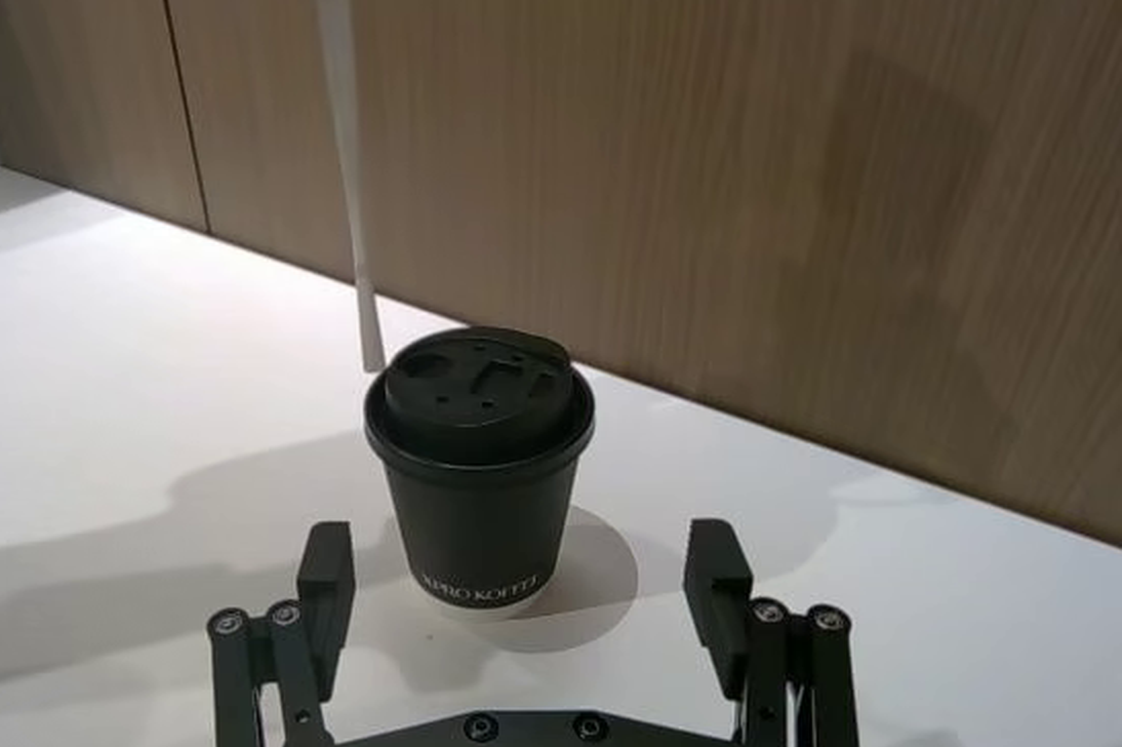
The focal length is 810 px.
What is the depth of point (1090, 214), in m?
0.323
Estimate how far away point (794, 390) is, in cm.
43.9
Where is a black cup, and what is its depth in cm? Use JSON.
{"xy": [476, 413], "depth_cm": 28.9}
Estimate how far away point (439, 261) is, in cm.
55.5
